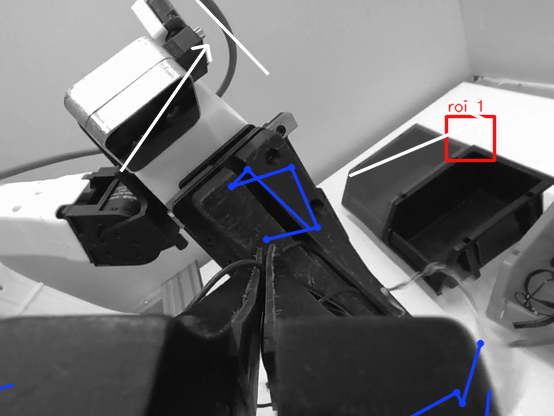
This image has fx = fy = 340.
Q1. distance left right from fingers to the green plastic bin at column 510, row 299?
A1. Probably 24.7 cm to the right.

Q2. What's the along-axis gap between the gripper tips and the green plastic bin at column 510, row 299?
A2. Still 7.2 cm.

